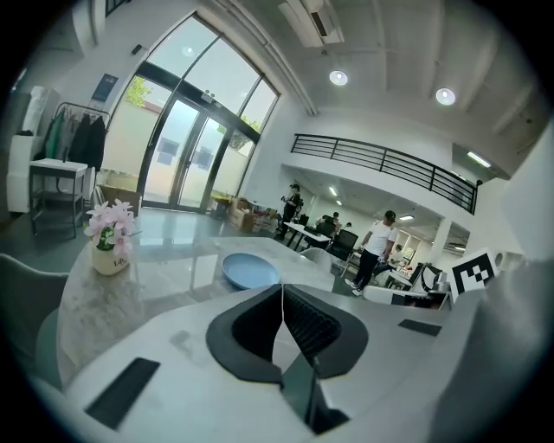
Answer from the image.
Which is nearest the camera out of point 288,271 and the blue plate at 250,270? blue plate at 250,270
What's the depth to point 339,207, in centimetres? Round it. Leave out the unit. 675
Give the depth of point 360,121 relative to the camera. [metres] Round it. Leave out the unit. 3.16
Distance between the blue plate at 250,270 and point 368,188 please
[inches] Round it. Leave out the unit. 158
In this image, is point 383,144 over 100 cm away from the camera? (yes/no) yes
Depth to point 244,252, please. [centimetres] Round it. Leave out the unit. 71
